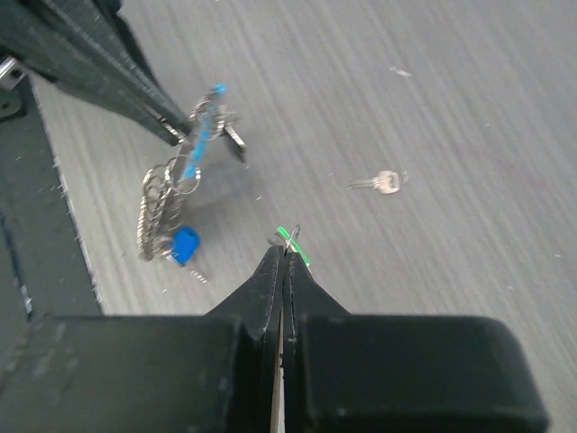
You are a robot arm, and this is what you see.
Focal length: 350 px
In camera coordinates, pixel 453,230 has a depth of 0.36m.
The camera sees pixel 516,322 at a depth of 0.34m.
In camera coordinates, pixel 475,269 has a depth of 0.35m.
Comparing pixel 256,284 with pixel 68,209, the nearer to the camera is pixel 256,284.
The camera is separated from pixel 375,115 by 0.38m.
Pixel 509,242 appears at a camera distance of 0.36m.
